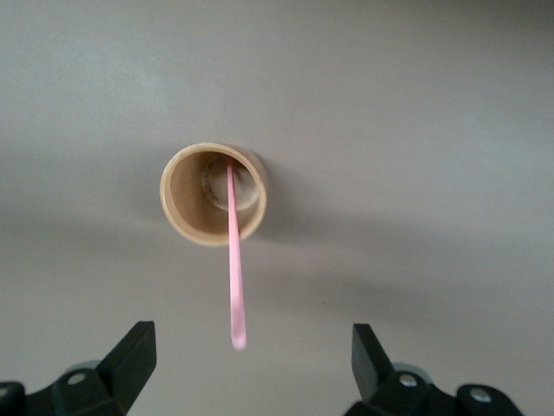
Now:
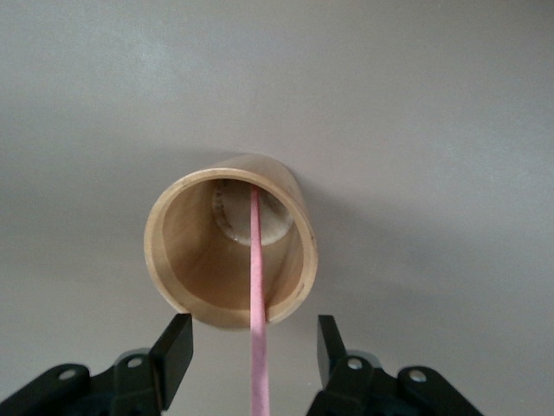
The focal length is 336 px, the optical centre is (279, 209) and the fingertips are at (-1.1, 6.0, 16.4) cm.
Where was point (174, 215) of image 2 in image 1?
[176, 179]
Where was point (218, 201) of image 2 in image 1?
[206, 181]
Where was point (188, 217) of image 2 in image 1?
[185, 187]
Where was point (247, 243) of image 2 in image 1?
[229, 209]
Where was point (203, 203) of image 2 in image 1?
[195, 180]
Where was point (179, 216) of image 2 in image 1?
[179, 183]
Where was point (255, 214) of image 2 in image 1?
[231, 183]
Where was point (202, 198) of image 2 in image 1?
[194, 176]
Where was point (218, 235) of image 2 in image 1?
[208, 205]
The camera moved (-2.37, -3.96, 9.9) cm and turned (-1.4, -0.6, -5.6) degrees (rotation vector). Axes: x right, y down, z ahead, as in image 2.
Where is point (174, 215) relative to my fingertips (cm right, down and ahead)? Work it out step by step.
Match in image 1: (176, 179)
Lens distortion: small
With the camera's turn undone = (176, 179) rotated by (1.4, 0.6, 5.6) degrees = (183, 161)
Shift in y = 161 - 215 = -54 px
Pixels from centre = 161 - 209 = -48 px
Depth = (focal length * move down - pixels from centre * move ahead) / shift = (336 * (-3.96) - (-48) * 9.9) / (-54) = (-1330.56 - (-475.2)) / (-54) = -855.36 / (-54) = 15.8 cm
Right of the camera = (x - centre x) * depth / focal length = (174 - 279) * 15.8 / 336 = -4.9 cm
Down from the camera = (y - centre y) * depth / focal length = (215 - 209) * 15.8 / 336 = 0.3 cm
From the fingertips = (right, down, depth) - fingertips = (-4.9, 0.3, 15.8) - (-1.1, 6.0, 16.4) = (-3.8, -5.7, -0.6) cm
Between the fingers? no
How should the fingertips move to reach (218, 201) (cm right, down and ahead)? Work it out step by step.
Match in image 1: (206, 181)
Lens distortion: small
With the camera's turn undone = (206, 181) rotated by (1.4, 0.6, 5.6) degrees = (213, 166)
Shift in y = 166 - 201 = -35 px
Pixels from centre = 166 - 209 = -43 px
Depth = (focal length * move down - pixels from centre * move ahead) / shift = (336 * (-3.96) - (-43) * 9.9) / (-35) = (-1330.56 - (-425.7)) / (-35) = -904.86 / (-35) = 25.9 cm
Right of the camera = (x - centre x) * depth / focal length = (218 - 279) * 25.9 / 336 = -4.7 cm
Down from the camera = (y - centre y) * depth / focal length = (201 - 209) * 25.9 / 336 = -0.6 cm
From the fingertips = (right, down, depth) - fingertips = (-4.7, -0.6, 25.9) - (-1.1, 6.0, 16.4) = (-3.6, -6.6, 9.5) cm
Between the fingers? no
